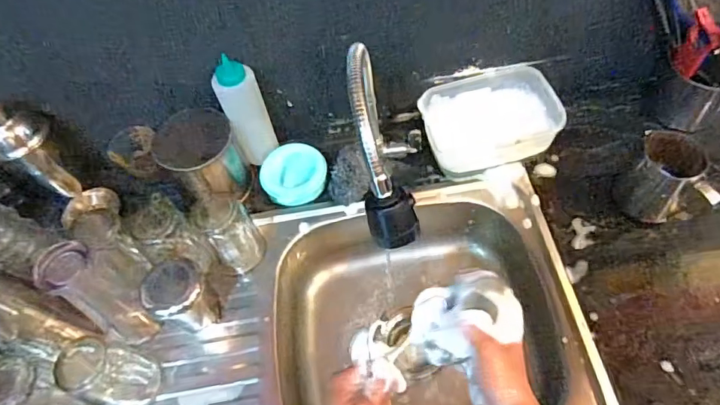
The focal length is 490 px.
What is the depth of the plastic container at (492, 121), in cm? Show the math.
Endpoints: (426, 136), (560, 100)
True size ≈ 21.9 cm
Size in pixels = √((560 − 426)² + (136 − 100)²) = 139 px
Depth = focal length × true size ÷ size in pixels = 490 × 21.9 ÷ 139 = 77.2 cm
